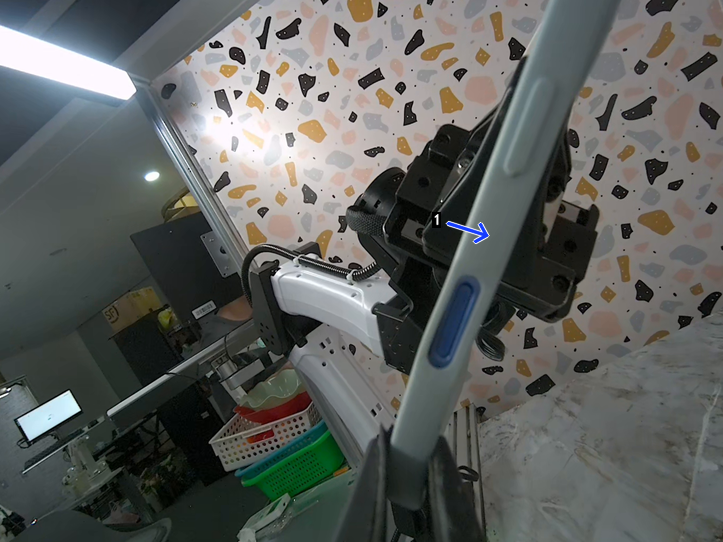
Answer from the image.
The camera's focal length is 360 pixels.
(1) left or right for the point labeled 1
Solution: right
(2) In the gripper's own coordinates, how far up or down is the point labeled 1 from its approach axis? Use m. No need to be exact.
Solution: up: 0.06 metres
